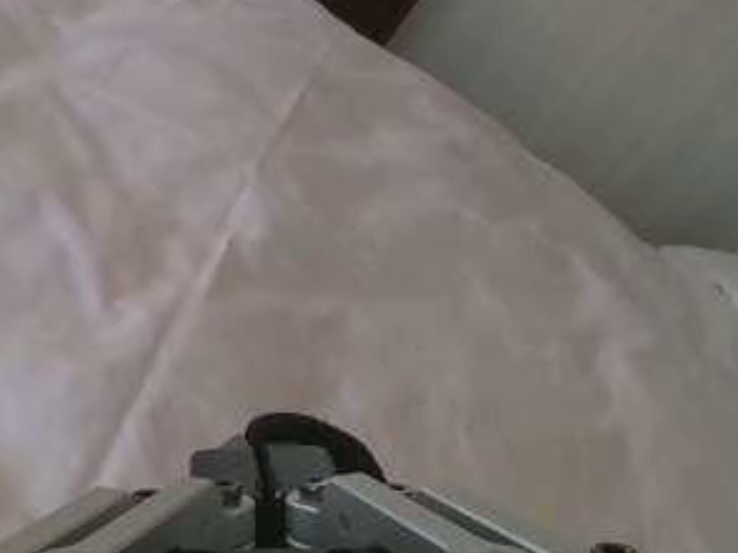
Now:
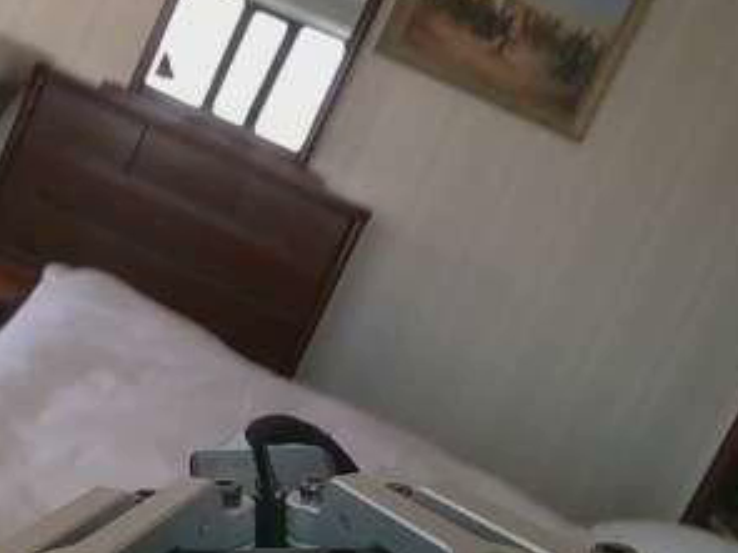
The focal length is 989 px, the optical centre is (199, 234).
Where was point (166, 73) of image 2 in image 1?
out of view
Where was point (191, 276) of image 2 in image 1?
out of view
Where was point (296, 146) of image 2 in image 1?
out of view
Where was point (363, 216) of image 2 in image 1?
out of view
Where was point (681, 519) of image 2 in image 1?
out of view
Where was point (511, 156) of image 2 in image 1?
out of view
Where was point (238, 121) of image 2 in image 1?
out of view
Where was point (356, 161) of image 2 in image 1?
out of view
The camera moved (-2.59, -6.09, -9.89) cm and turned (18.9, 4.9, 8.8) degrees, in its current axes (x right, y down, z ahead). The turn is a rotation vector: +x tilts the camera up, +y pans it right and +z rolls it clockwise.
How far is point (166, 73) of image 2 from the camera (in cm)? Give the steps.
Same point in image 1: out of view, so can't triangulate
Estimated depth ≈ 342.2 cm
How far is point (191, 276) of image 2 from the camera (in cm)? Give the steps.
Same point in image 1: out of view, so can't triangulate
Estimated depth ≈ 305.5 cm
